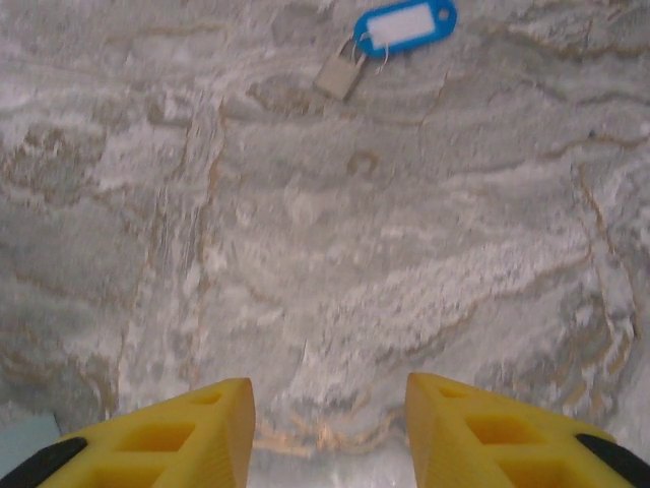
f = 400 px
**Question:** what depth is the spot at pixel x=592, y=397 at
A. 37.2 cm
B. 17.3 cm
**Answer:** B. 17.3 cm

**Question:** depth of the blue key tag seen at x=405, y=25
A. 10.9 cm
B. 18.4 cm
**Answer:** B. 18.4 cm

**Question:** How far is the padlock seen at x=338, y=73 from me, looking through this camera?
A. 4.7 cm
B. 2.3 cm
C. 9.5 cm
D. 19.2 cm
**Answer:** D. 19.2 cm

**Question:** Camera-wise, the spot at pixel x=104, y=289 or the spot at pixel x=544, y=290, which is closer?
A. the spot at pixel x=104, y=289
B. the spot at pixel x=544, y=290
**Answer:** B. the spot at pixel x=544, y=290

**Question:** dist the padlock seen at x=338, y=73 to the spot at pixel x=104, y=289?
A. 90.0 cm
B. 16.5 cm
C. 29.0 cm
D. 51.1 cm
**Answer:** B. 16.5 cm

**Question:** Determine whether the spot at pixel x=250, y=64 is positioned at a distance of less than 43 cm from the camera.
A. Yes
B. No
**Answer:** A. Yes

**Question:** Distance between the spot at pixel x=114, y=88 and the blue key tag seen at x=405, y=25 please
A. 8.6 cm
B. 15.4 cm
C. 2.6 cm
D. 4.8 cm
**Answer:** B. 15.4 cm

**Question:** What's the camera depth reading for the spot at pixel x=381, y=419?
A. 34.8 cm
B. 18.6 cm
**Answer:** B. 18.6 cm

